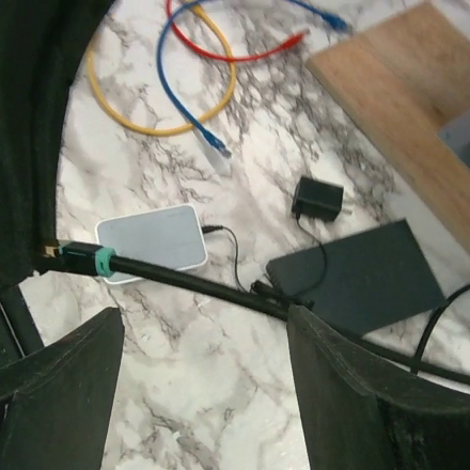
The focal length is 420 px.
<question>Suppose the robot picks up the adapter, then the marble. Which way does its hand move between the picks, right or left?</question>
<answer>left</answer>
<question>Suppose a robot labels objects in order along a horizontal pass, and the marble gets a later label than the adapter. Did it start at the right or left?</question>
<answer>right</answer>
